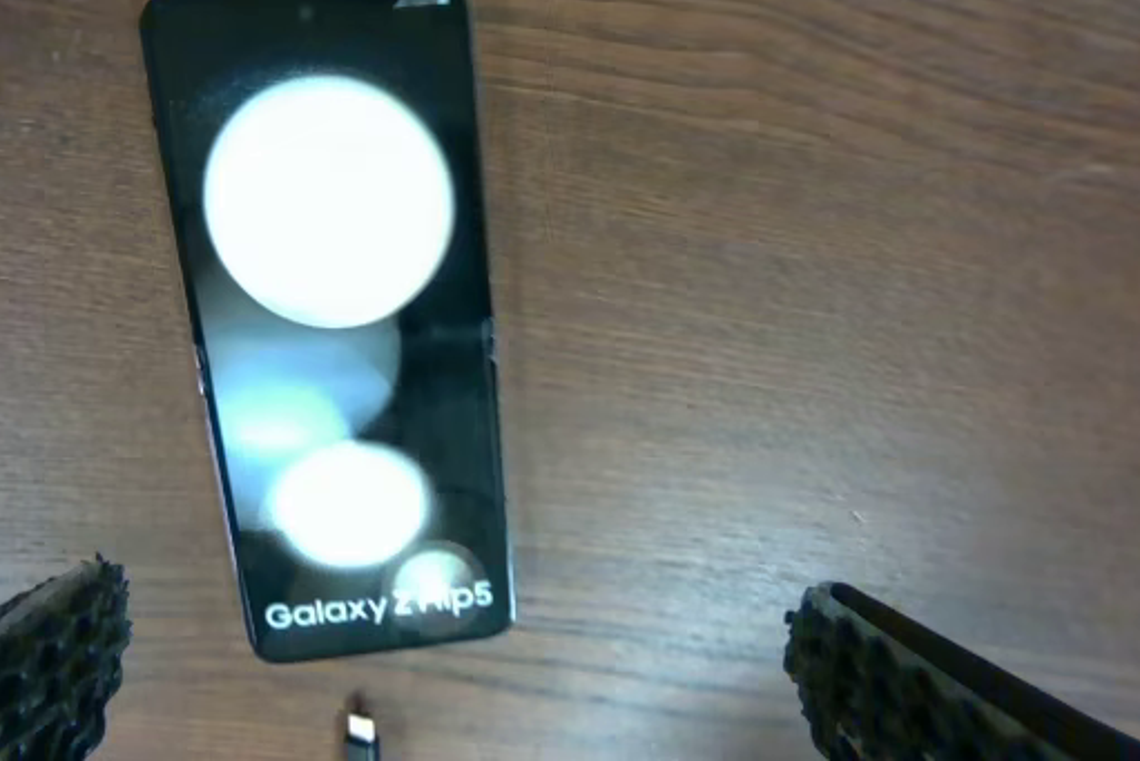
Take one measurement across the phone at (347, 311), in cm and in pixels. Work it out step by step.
Actual span: about 7.0 cm
Endpoints: (192, 329), (489, 296)
Span in the image = sqrt((489 - 192)^2 + (329 - 296)^2) = 299 px
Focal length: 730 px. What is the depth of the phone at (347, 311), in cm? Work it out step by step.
Distance = focal length * actual span / span in the image = 730 * 7.0 / 299 = 17.1 cm
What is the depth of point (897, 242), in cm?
18.3
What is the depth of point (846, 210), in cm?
18.0
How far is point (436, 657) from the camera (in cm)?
20.0
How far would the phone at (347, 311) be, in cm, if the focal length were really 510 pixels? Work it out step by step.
Distance = focal length * actual span / span in the image = 510 * 7.0 / 299 = 11.9 cm
